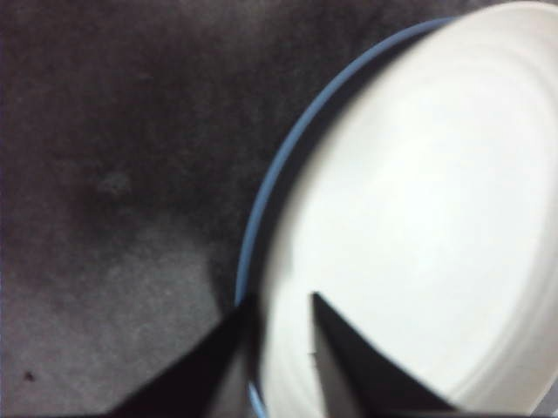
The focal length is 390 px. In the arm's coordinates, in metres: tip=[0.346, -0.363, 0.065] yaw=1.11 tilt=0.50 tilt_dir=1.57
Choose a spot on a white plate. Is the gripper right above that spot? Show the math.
White plate: pixel (418, 227)
Going straight down, the gripper lands at: (271, 291)
Offset right in the image ≈ 0.068 m
Offset up in the image ≈ 0.016 m
Image right, in the arm's axes = (cos(yaw), sin(yaw)) = (cos(1.11), sin(1.11)) = (0.445, 0.896)
Image up, in the arm's axes = (-sin(yaw), cos(yaw)) = (-0.896, 0.445)
Move = offset right · image right + offset up · image up = 0.068 · (0.445, 0.896) + 0.016 · (-0.896, 0.445) = (0.016, 0.068) m
New position = tip + move = (0.346, -0.363) + (0.016, 0.068) = (0.362, -0.295) m
Distance to move = √(0.016² + 0.068²) = 0.070 m
Lined up (within 0.02 m)? 0.070 ≥ 0.02, so no
